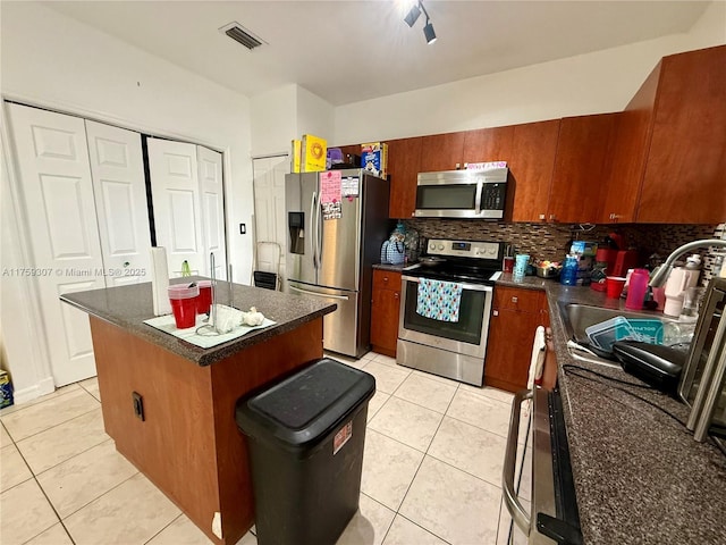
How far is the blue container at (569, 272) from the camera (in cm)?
214.1
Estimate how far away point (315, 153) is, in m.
2.803
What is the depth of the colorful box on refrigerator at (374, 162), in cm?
280.9
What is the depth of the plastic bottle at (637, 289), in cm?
154.8
